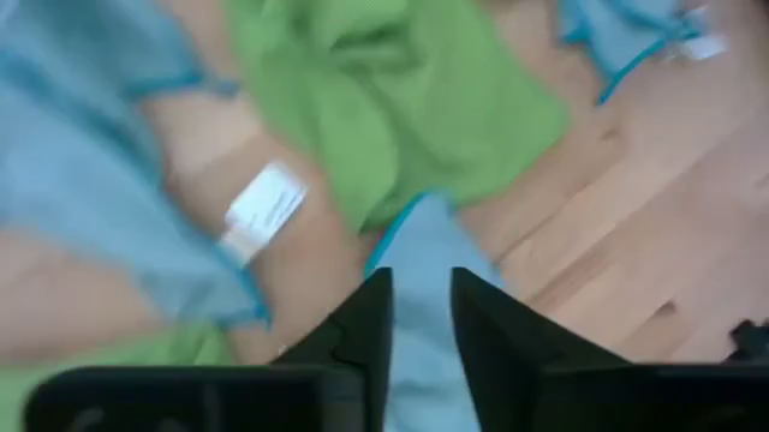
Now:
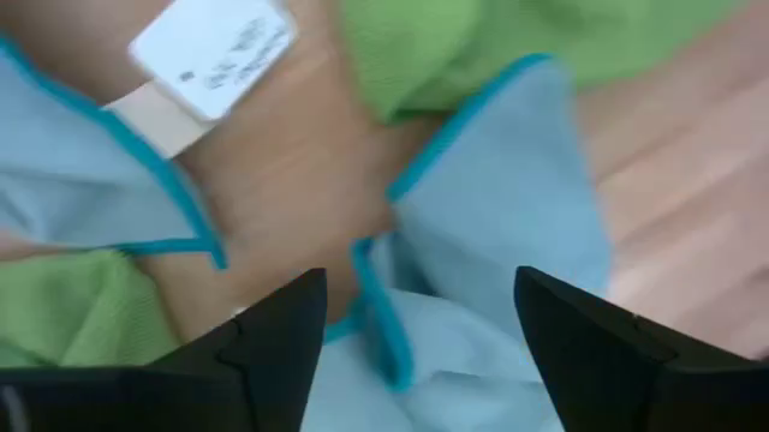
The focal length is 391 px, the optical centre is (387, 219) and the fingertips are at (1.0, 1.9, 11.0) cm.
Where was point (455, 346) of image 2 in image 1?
[408, 358]
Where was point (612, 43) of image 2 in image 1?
[478, 176]
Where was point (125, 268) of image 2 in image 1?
[215, 332]
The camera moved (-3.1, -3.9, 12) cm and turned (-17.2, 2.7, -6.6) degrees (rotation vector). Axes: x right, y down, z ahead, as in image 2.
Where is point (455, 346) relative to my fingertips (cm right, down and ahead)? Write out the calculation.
In image 1: (408, 358)
Lens distortion: small
With the camera's turn undone = (408, 358) rotated by (17.2, -2.7, 6.6) degrees = (380, 236)
Disparity in y = 236 - 346 = -110 px
Pixels from centre = 236 - 219 = 17 px
Depth = (focal length * move down - pixels from centre * move ahead) / disparity = (391 * (-3.9) - 17 * 12) / (-110) = (-1524.9 - 204) / (-110) = -1728.9 / (-110) = 15.7 cm
Right of the camera = (x - centre x) * depth / focal length = (455 - 387) * 15.7 / 391 = 2.7 cm
Down from the camera = (y - centre y) * depth / focal length = (346 - 219) * 15.7 / 391 = 5.1 cm
From the fingertips = (right, down, depth) - fingertips = (2.7, 5.1, 15.7) - (1.0, 1.9, 11.0) = (1.7, 3.2, 4.7) cm
Would the fingertips close on that exact spot? no
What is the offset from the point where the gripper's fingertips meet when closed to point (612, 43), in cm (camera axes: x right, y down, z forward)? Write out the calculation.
In image 1: (478, 176)
Lens distortion: small
With the camera's turn undone = (478, 176) rotated by (17.2, -2.7, 6.6) degrees = (477, 62)
Disparity in x = 477 - 612 = -135 px
Pixels from centre = 477 - 387 = 90 px
Depth = (focal length * move right - pixels from centre * move ahead) / disparity = (391 * (-3.1) - 90 * 12) / (-135) = (-1212.1 - 1080) / (-135) = -2292.1 / (-135) = 17.0 cm
Right of the camera: about 9.9 cm
Down from the camera: about -7.8 cm
From the fingertips = (right, down, depth) - fingertips = (9.9, -7.8, 17.0) - (1.0, 1.9, 11.0) = (8.9, -9.7, 6.0) cm
Would the fingertips close on that exact spot? no
